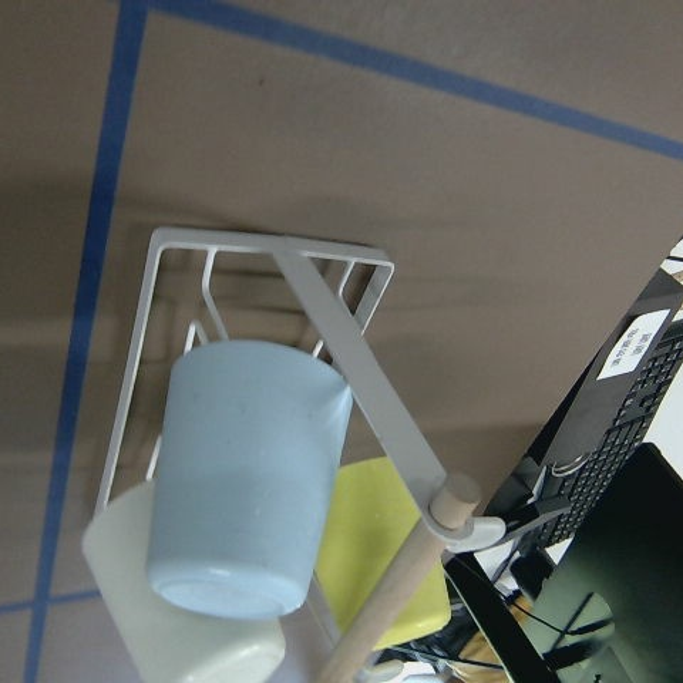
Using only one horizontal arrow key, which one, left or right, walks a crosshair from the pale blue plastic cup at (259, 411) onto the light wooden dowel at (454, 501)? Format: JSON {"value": "right"}
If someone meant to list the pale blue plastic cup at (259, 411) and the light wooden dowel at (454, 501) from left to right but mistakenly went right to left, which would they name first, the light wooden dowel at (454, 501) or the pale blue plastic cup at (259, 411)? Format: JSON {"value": "the light wooden dowel"}
